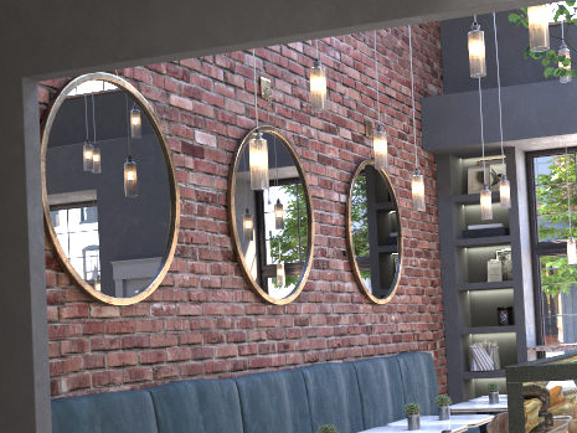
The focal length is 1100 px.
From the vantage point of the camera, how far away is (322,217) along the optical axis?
8.10 m

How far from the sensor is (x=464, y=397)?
33.9ft

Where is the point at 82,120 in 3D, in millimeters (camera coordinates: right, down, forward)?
(-999, -464, 5591)

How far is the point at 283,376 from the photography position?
6.96 m

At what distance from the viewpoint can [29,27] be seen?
15.7ft

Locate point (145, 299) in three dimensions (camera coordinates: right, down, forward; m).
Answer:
(-0.75, 0.44, 5.97)

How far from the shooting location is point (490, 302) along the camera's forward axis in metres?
10.6

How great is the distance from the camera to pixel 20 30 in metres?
4.80

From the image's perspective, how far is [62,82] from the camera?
18.1 feet

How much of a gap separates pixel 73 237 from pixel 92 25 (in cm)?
121

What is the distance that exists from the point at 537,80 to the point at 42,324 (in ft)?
23.0

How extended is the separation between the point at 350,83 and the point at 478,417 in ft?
9.98

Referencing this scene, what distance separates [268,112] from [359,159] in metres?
1.56

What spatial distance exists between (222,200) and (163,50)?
2391 millimetres

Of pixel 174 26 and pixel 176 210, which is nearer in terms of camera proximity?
pixel 174 26

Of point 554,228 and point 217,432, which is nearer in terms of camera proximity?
point 217,432

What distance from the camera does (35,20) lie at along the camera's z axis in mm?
4767

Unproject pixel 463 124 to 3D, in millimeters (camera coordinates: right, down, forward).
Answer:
(1616, -851, 10118)

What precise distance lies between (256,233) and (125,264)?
1.46m

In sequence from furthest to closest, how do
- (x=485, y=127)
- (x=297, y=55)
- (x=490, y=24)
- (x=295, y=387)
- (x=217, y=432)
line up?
(x=490, y=24) → (x=485, y=127) → (x=297, y=55) → (x=295, y=387) → (x=217, y=432)

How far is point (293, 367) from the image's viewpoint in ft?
24.5

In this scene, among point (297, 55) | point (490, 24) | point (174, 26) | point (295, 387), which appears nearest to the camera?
point (174, 26)
